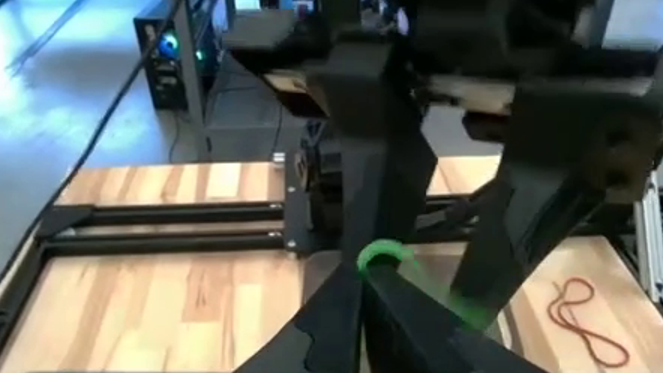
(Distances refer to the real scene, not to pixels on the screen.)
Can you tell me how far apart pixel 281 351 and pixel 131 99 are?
294.8cm

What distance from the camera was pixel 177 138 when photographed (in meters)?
2.420

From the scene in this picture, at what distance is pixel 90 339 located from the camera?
51.5 centimetres

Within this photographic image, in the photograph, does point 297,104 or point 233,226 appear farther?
point 233,226

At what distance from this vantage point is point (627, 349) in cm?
51.6

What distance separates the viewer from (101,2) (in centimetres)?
407.0

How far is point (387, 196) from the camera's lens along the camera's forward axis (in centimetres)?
15.2

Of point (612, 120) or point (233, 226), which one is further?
point (233, 226)

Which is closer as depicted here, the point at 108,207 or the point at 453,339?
the point at 453,339

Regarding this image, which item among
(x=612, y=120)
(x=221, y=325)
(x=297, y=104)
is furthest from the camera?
(x=221, y=325)

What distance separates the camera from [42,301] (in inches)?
21.79

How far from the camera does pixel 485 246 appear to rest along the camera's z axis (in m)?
0.129

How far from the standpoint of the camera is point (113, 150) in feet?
7.657

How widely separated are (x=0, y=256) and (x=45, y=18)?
2697mm

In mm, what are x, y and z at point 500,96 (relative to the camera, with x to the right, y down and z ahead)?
(52, -28, 151)

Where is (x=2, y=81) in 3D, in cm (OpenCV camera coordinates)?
(-200.7, -63.9, 290.7)

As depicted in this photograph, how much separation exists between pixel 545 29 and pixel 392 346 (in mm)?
105

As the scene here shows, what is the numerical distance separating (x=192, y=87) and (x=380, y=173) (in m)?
1.979

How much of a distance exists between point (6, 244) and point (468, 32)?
2132 millimetres

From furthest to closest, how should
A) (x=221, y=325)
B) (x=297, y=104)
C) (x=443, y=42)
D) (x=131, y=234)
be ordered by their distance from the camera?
1. (x=131, y=234)
2. (x=221, y=325)
3. (x=297, y=104)
4. (x=443, y=42)

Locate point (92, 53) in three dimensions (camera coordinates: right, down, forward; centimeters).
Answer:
(-161.8, -90.0, 325.3)

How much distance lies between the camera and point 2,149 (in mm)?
2345

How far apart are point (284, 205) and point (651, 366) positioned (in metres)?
0.454
